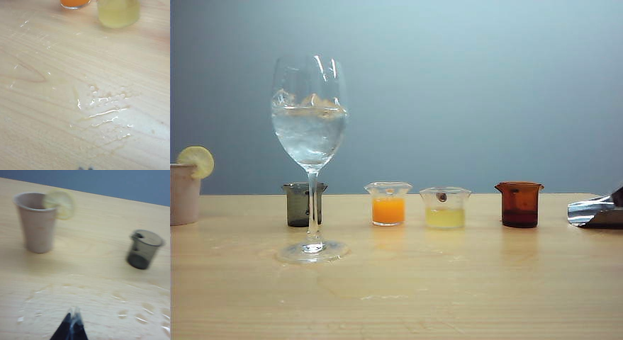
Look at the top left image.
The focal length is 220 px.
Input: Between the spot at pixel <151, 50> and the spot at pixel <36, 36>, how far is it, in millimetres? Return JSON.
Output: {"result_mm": 158}
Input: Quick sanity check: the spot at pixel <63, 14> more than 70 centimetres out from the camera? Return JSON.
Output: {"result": false}
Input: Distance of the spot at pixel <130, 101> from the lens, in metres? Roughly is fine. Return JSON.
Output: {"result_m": 0.21}
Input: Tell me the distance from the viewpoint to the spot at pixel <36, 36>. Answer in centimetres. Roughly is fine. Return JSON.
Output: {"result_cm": 31}
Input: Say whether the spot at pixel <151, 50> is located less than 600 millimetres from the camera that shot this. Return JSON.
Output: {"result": true}
